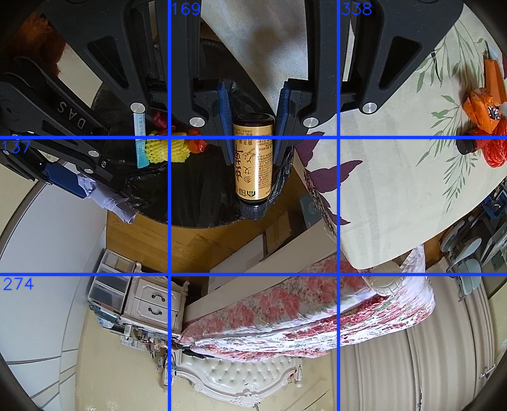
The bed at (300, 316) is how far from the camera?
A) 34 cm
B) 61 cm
B
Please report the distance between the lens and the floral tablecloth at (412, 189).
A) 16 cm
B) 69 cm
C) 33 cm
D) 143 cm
A
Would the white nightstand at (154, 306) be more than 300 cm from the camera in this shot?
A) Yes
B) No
B
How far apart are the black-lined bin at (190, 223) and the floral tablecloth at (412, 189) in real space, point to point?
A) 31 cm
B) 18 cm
A
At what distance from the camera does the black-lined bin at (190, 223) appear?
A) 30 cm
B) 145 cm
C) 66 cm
A
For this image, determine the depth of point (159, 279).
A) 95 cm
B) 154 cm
B
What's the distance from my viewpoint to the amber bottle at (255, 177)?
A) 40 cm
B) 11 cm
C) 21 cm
B
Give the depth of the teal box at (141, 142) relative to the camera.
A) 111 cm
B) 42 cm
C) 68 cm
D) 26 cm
D
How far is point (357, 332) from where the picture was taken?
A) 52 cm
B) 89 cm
B
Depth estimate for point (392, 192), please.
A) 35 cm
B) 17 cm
B
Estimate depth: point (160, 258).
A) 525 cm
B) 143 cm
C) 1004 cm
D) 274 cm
B
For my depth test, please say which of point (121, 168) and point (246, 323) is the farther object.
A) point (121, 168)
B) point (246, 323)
B
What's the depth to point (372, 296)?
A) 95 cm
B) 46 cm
B
